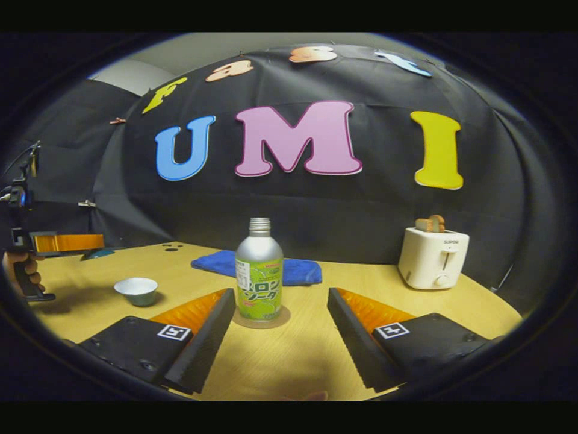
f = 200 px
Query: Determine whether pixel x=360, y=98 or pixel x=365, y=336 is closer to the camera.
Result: Pixel x=365, y=336.
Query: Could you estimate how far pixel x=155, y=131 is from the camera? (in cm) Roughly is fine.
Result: 58 cm.
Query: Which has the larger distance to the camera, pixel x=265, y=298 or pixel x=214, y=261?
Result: Pixel x=214, y=261.
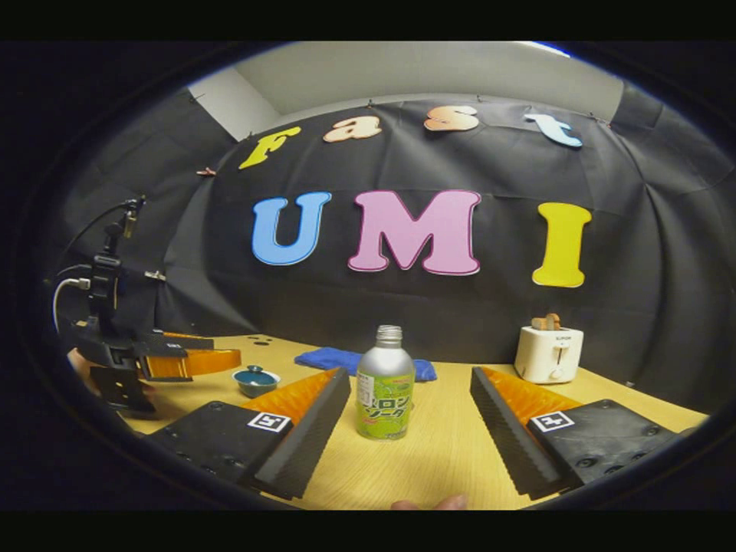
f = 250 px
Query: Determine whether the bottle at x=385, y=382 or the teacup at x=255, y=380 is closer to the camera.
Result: The bottle.
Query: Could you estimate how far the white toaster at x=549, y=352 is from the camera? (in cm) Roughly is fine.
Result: 40 cm.
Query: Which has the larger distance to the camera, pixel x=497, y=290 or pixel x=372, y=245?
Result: Pixel x=372, y=245.
